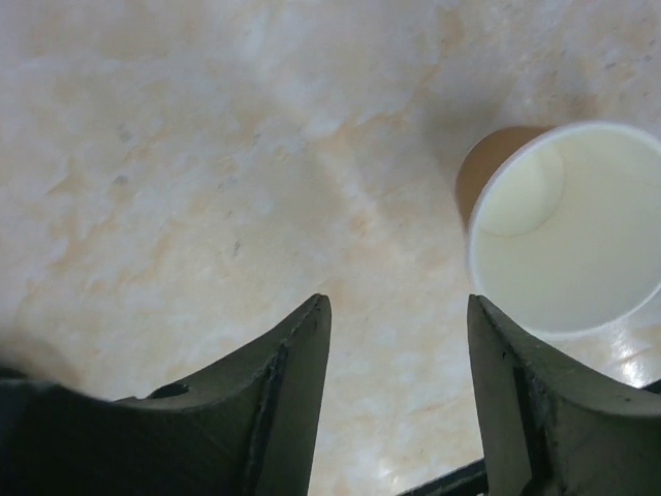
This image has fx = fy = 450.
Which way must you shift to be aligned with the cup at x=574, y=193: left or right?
Right.
